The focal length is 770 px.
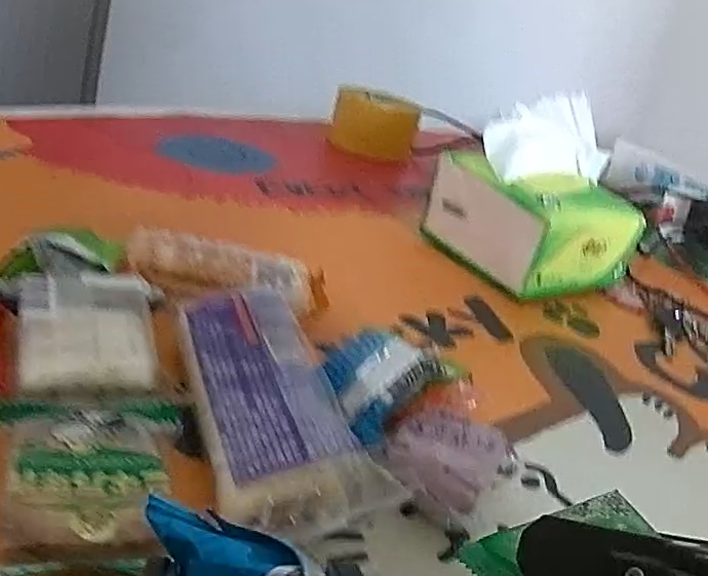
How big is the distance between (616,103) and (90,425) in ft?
2.782

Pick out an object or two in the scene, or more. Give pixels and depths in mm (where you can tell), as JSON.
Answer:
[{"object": "green packet", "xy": [509, 558]}, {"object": "yellow tape roll", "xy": [372, 121], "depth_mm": 653}, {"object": "green tissue box", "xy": [540, 224], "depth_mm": 432}, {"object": "green-and-white cracker pack", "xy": [78, 470], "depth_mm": 198}, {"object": "long purple pack", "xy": [263, 398], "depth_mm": 241}]

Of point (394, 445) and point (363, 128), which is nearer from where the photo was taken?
point (394, 445)

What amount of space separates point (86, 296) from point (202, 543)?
0.159 meters

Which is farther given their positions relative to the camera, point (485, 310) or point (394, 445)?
point (485, 310)

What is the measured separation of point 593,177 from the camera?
20.32 inches

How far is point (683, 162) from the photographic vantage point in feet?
2.769

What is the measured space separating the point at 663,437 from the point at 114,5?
1.872m

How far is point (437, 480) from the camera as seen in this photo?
241 mm

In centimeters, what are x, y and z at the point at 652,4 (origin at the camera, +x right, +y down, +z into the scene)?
(37.0, -35.4, 84.5)

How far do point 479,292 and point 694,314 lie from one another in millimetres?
186

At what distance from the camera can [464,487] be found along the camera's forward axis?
0.785 feet

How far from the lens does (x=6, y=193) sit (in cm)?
40.9

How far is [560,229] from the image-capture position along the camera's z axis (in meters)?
0.438

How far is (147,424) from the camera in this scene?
9.06 inches

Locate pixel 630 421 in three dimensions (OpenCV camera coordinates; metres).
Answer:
(0.140, 0.062, 0.361)

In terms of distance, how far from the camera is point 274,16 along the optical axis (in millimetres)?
1383
